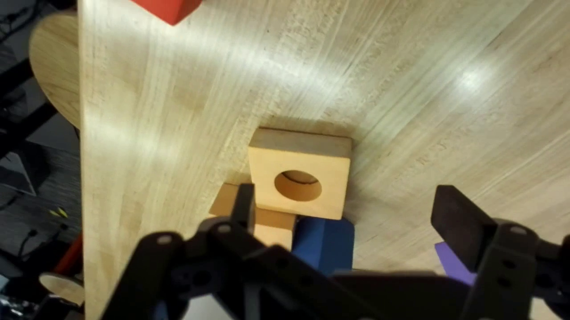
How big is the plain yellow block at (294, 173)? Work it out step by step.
Real span ≈ 7.5 cm
Edge pixels: (249, 168), (347, 179)
Apparent span = √((347 - 249)² + (179 - 168)²) = 99 px
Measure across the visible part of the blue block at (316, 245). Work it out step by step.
Real span ≈ 5.5 cm
Edge pixels: (292, 245), (353, 247)
Apparent span = √((353 - 292)² + (247 - 245)²) = 61 px
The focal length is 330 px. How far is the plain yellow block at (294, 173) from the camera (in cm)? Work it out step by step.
Depth = focal length · real span / apparent span = 330 · 7.5 / 99 = 25.0 cm
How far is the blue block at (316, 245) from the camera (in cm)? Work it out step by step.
Depth = focal length · real span / apparent span = 330 · 5.5 / 61 = 29.8 cm
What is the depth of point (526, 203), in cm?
24.7
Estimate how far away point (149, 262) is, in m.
0.094
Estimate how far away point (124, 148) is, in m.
0.312
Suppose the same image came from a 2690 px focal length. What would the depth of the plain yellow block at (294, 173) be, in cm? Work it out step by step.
Depth = focal length · real span / apparent span = 2690 · 7.5 / 99 = 203.8 cm
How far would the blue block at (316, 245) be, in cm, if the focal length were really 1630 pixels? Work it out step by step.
Depth = focal length · real span / apparent span = 1630 · 5.5 / 61 = 147.0 cm
